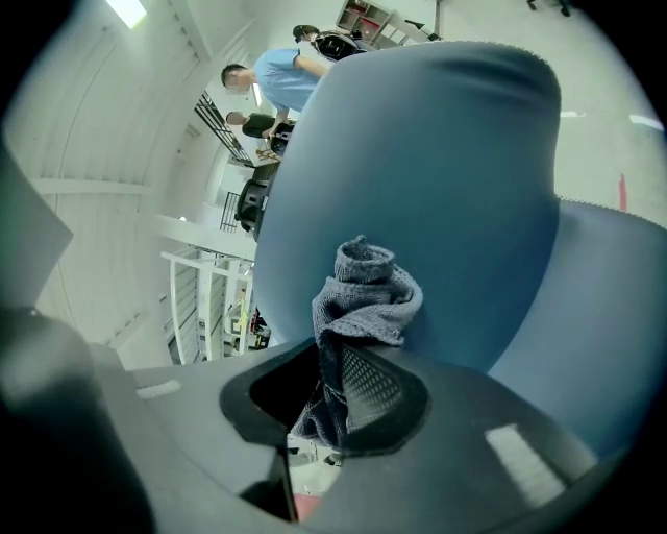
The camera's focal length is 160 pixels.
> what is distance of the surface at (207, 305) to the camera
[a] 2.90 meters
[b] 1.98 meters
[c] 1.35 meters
c
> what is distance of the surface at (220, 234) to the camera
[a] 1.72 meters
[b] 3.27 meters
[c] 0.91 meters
a
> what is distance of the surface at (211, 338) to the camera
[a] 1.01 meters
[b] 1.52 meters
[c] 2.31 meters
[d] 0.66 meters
b
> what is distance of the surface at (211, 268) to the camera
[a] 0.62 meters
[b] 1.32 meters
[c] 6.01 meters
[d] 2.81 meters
b
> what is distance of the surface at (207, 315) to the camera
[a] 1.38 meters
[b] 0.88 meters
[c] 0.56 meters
a
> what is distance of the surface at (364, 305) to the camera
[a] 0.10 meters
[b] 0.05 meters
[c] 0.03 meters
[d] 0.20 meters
a
